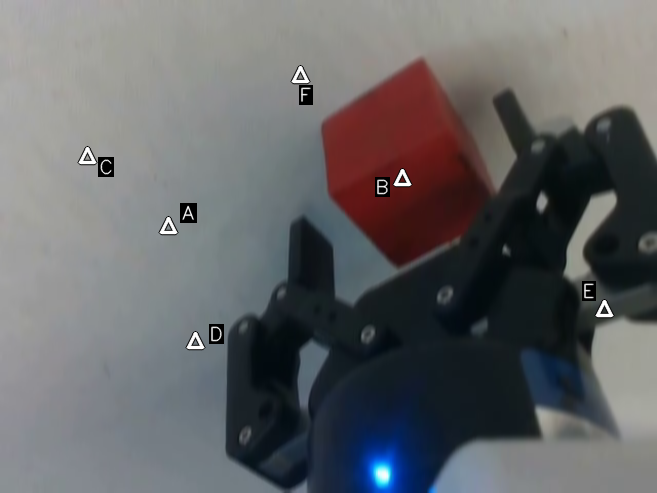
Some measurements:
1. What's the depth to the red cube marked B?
22.2 centimetres
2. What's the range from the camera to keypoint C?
26.4 centimetres
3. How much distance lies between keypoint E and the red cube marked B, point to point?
9.6 centimetres
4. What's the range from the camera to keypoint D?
35.6 centimetres
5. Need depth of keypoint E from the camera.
14.3 centimetres
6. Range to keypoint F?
24.5 centimetres
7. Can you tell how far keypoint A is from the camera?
29.4 centimetres
